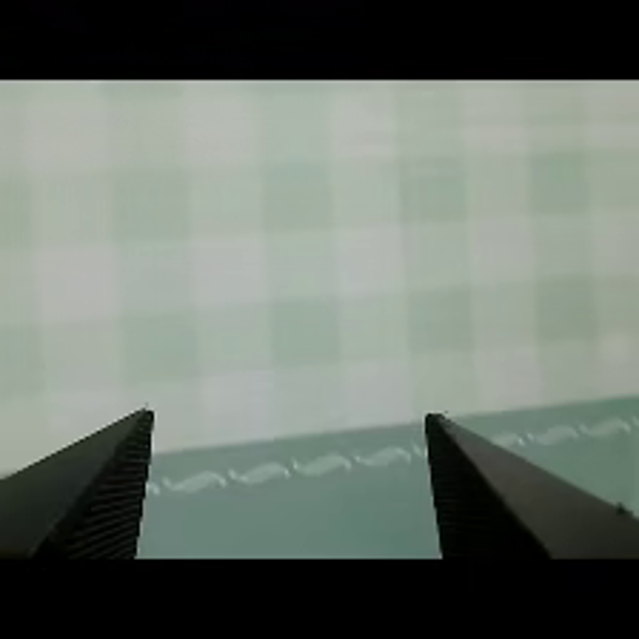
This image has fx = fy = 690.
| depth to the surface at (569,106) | 40.7 cm |
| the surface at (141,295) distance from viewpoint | 35.9 cm |
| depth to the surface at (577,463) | 40.2 cm |
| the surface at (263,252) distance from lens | 37.1 cm |
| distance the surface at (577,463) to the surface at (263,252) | 22.1 cm |
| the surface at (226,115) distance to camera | 36.9 cm |
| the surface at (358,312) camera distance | 37.9 cm |
